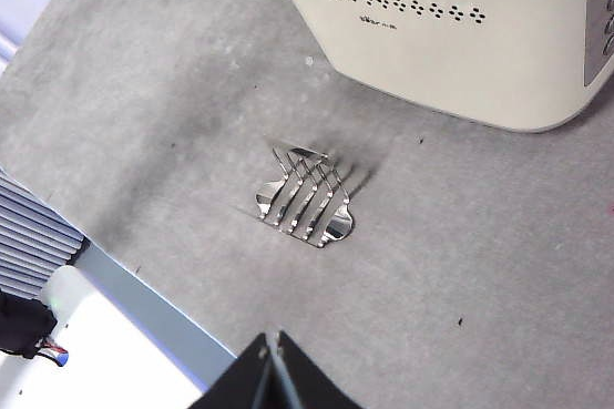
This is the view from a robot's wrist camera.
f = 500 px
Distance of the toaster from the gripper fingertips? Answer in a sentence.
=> Distance from the claw tips to the toaster is estimated at 0.285 m.
